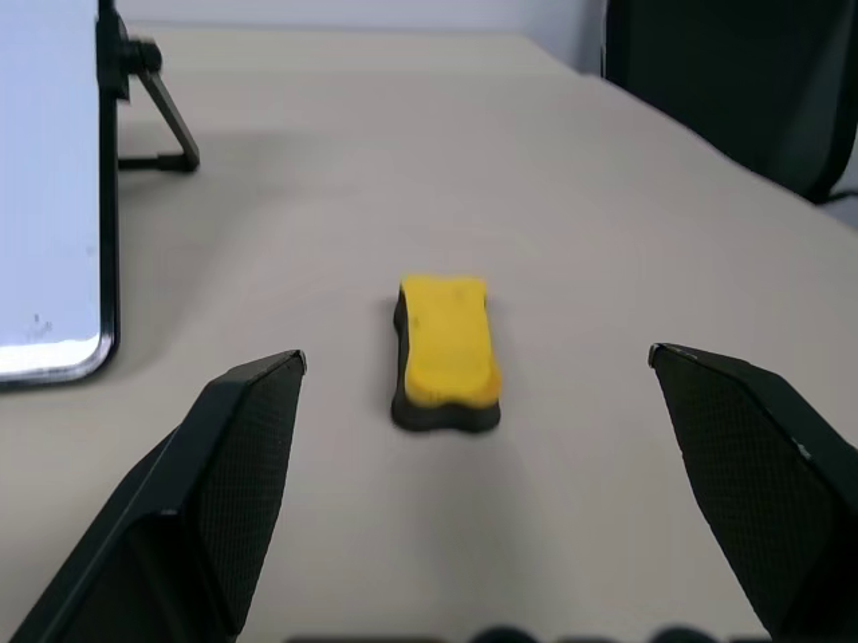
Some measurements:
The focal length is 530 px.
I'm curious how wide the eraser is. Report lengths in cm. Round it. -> 4 centimetres
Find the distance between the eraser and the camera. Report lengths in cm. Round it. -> 19 centimetres
